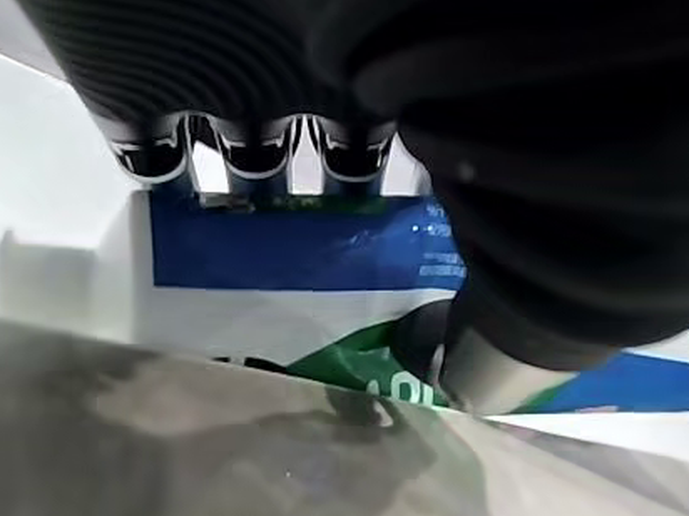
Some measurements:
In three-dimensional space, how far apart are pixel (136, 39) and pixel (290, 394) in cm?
8 cm
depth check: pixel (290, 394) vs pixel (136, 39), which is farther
pixel (290, 394)
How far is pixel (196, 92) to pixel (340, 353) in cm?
7 cm
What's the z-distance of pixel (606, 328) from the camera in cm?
6 cm
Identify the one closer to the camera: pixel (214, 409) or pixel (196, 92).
pixel (196, 92)
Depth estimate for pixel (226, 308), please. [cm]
12 cm
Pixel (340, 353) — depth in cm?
13 cm
